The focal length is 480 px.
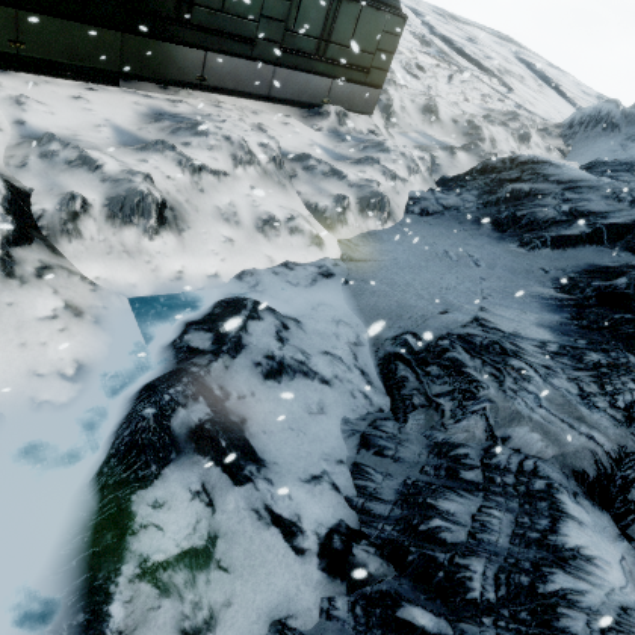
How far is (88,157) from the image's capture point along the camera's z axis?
6.55 metres

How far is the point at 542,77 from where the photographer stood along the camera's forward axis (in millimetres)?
39279

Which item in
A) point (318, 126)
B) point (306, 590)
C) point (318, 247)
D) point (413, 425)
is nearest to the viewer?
point (306, 590)

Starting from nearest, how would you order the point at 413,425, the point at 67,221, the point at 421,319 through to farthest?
the point at 413,425
the point at 67,221
the point at 421,319

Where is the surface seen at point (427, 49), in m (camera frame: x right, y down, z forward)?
(6.33, -15.72, 28.43)

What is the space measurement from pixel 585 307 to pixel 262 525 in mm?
6083

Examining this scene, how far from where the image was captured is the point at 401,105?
16.3 metres

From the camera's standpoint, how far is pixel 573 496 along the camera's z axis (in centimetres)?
403

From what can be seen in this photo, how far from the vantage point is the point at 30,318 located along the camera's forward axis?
488 centimetres

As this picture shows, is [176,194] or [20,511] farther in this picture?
[176,194]

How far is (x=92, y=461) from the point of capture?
13.8 feet

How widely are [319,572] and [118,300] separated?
3942mm

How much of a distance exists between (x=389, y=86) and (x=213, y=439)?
15923 mm

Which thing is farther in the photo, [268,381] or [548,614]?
[268,381]

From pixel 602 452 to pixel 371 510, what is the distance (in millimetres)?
2222

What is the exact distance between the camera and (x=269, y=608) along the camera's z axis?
353 centimetres

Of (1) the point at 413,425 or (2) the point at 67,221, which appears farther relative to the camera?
(2) the point at 67,221

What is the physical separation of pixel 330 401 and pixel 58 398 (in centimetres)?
282

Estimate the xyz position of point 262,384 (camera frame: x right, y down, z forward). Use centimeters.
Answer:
(-61, 73, 525)

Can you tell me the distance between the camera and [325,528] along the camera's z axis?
4036 mm

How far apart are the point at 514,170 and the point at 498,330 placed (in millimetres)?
7140

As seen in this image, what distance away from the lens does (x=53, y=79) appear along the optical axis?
885 cm

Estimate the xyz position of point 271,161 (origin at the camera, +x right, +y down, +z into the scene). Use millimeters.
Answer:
(-884, -2929, 8958)
